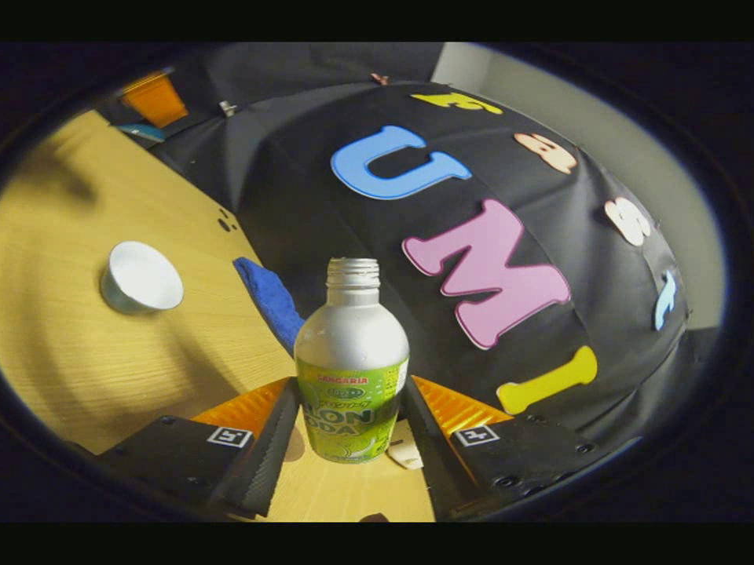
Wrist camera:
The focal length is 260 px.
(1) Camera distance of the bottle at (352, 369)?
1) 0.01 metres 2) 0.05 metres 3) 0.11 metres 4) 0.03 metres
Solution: 3)
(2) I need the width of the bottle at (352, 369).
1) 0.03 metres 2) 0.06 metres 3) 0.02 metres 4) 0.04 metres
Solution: 2)
